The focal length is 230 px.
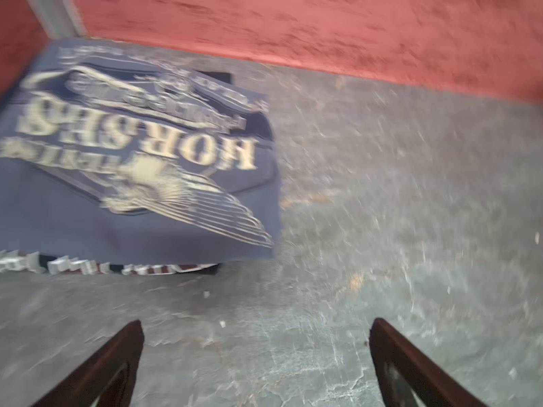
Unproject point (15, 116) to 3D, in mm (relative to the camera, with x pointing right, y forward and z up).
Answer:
(-235, 192, 74)

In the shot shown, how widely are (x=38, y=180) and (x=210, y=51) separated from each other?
339 mm

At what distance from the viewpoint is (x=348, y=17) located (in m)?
0.380

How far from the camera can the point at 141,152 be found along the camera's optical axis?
8.20 inches

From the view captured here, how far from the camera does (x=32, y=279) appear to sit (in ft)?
0.643

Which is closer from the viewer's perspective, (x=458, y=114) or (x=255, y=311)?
(x=255, y=311)

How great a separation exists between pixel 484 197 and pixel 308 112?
0.276m

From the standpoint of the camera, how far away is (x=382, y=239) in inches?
11.14

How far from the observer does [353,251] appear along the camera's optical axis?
10.58 inches

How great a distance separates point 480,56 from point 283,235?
19.38 inches

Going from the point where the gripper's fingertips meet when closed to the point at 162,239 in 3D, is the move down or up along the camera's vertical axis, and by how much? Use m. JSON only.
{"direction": "up", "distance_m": 0.021}

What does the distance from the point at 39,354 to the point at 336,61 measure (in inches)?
21.61

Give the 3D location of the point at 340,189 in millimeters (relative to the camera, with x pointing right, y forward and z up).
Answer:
(89, 306, 17)

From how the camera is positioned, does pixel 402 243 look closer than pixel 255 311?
No

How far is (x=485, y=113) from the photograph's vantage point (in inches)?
17.62

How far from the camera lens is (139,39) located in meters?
0.387

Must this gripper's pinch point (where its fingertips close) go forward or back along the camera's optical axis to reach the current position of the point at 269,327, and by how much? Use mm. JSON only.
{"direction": "forward", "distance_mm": 122}

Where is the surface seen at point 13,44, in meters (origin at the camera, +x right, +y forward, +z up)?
(-0.354, 0.286, 0.204)

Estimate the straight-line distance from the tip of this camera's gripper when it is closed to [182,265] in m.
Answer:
0.136

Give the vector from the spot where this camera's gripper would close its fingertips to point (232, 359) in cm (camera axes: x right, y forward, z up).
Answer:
(-2.8, 10.4, -7.7)

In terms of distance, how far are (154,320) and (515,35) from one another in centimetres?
66.2

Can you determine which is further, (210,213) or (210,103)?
(210,103)

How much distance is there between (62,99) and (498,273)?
20.13 inches

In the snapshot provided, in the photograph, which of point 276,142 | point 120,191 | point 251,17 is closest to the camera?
point 120,191

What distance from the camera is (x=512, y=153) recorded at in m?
0.406

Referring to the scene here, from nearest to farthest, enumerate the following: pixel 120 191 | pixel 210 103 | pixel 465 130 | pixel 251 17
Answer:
pixel 120 191
pixel 210 103
pixel 251 17
pixel 465 130

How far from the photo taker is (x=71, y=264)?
0.194 m
